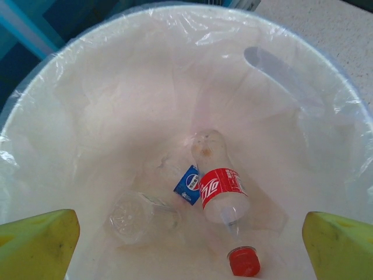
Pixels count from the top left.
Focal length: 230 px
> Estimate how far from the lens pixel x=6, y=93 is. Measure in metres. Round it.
0.20
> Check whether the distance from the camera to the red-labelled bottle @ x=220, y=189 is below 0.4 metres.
yes
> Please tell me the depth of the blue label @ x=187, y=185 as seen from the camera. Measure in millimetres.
373
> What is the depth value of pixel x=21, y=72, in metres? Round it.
0.20
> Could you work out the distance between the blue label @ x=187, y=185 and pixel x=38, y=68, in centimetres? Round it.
27
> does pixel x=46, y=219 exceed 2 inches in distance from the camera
yes
